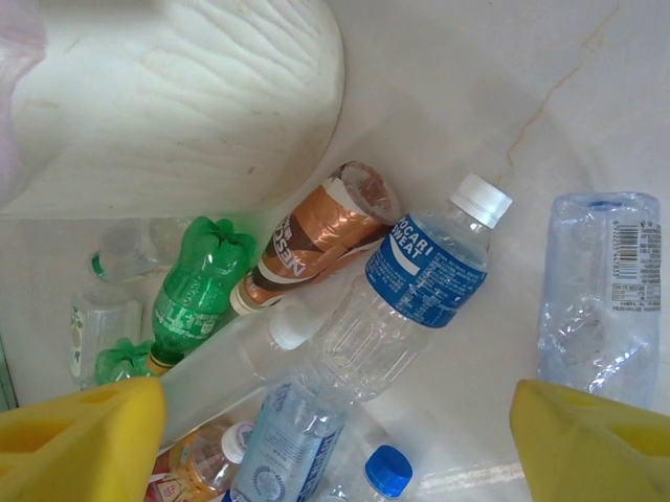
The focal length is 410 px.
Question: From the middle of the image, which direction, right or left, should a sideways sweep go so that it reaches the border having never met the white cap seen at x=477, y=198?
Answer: left

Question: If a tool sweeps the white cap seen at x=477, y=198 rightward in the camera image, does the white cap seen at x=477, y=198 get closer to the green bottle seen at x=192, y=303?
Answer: no

